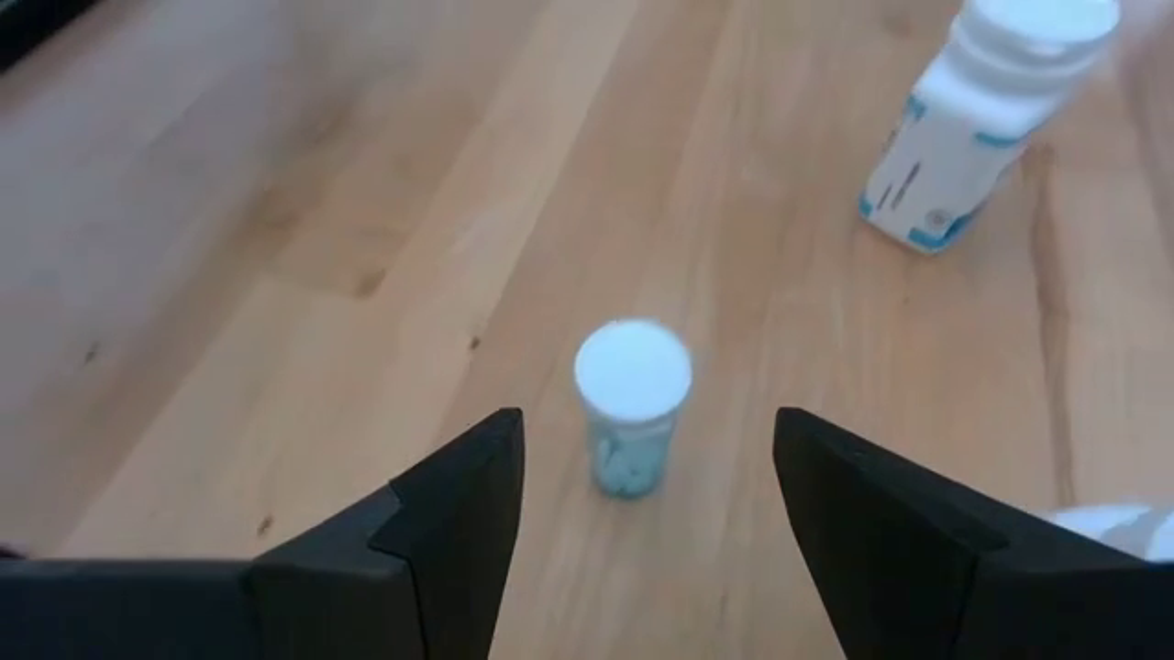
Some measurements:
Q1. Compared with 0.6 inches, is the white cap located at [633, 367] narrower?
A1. No

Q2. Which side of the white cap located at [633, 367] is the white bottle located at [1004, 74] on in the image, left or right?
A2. Right

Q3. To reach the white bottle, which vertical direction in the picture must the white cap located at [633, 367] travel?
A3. Up

